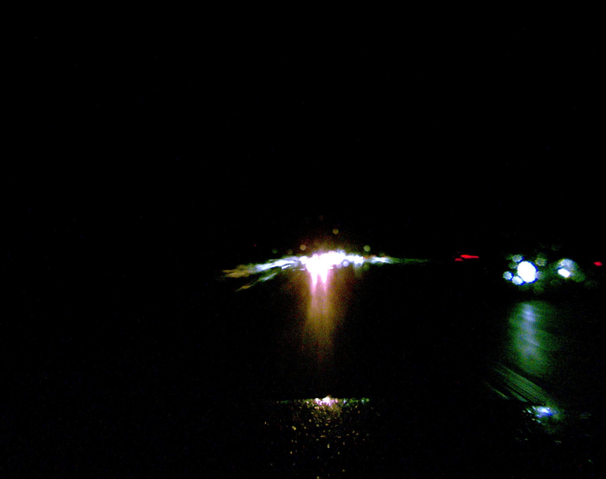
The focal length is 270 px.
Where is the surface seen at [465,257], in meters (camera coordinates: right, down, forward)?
(7.79, 0.85, 12.65)

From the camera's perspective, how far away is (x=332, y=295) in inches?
436

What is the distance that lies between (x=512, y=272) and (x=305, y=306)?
8.56 metres

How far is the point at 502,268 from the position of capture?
1085cm

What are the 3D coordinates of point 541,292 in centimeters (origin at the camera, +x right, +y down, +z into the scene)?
(920, 201, 991)

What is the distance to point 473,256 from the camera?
1266 cm

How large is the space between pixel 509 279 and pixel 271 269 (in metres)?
25.4

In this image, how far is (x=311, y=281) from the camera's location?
1796 cm

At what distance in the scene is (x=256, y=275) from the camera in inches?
945

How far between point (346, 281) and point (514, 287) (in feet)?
29.2

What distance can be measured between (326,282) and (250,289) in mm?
4847

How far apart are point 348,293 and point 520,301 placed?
19.8 feet

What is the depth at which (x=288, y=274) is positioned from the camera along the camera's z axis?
26257 millimetres

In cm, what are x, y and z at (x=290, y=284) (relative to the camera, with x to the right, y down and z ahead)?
(-74, 269, 1654)

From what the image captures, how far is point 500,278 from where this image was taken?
1053 cm

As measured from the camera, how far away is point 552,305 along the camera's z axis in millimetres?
7550

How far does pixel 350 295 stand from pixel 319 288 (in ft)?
10.0

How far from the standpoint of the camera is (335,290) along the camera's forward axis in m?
12.8
